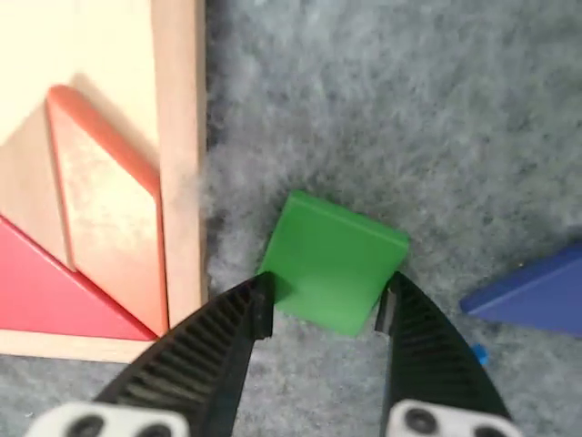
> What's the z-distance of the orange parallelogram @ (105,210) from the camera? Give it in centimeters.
~11.1 cm
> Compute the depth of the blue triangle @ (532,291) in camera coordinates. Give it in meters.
~0.116 m
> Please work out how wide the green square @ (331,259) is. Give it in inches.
~1.4 in
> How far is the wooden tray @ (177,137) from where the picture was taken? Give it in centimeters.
~10.2 cm
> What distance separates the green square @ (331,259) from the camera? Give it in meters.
~0.117 m
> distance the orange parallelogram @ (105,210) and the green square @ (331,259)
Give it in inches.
~2.5 in
